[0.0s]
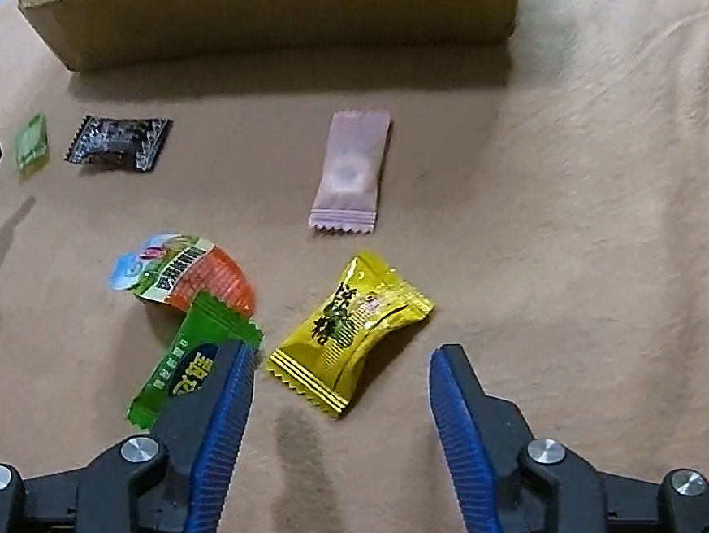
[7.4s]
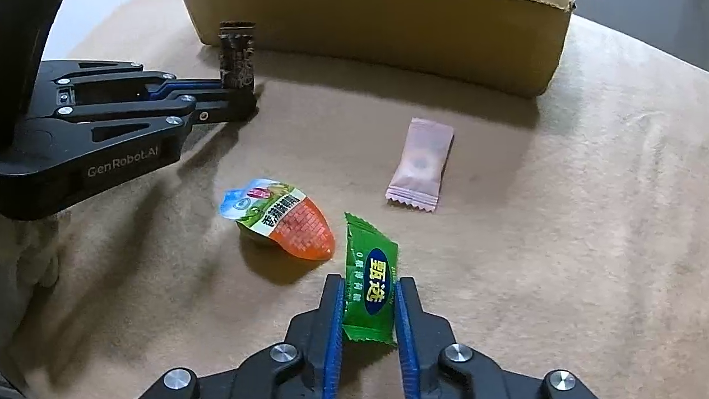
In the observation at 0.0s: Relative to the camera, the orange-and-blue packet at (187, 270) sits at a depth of 15.4 centimeters.
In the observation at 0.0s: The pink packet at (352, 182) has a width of 2.1 centimeters.
